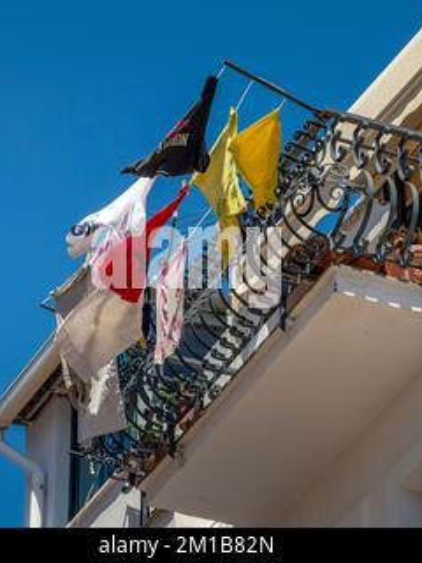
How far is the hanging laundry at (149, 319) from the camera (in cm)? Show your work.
Opposite edges: (149, 287), (149, 345)
True span ≈ 37.9 cm
Span in the image = 345 - 287 = 58 px
Focal length ≈ 2490 px
Depth = focal length × true span / span in the image = 2490 × 37.9 / 58 = 1627.1 cm
